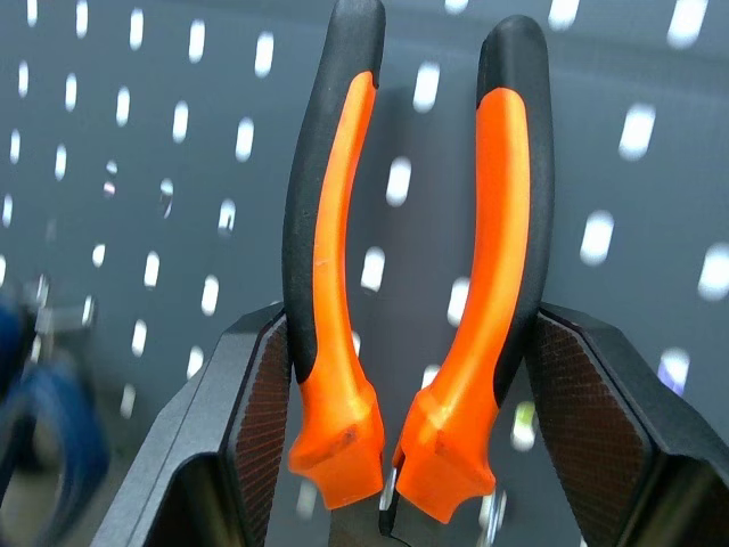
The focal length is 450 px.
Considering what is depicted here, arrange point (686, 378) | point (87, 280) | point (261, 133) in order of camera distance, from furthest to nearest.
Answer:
1. point (87, 280)
2. point (261, 133)
3. point (686, 378)

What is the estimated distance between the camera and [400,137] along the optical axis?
0.12 metres

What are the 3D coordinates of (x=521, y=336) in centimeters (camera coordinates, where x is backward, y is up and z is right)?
(-8.3, -1.2, 3.0)

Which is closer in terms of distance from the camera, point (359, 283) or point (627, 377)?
point (627, 377)

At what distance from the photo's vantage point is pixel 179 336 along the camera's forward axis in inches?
5.45

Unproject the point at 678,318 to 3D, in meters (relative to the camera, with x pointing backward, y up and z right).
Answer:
(-0.101, -0.010, 0.073)

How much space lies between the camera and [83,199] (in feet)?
0.49

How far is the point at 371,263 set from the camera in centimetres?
12.1

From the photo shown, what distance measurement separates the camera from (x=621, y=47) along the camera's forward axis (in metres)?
0.10

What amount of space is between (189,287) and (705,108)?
0.14 m

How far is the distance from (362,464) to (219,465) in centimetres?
3.4

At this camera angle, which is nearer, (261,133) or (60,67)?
(261,133)

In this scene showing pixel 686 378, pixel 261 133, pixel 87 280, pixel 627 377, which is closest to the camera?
pixel 627 377

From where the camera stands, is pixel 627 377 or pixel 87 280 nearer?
pixel 627 377

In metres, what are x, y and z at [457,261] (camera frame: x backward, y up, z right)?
(-0.114, 0.003, 0.025)

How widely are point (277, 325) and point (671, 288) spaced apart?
0.09 metres

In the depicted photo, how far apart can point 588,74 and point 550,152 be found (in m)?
0.04

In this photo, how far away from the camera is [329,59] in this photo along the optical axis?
0.292 ft

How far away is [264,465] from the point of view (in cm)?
7.1

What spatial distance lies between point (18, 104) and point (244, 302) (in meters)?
0.12

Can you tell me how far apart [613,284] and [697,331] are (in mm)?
20

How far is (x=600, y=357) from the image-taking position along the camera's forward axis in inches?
2.77

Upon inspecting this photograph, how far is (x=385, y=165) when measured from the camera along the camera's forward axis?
11.9cm
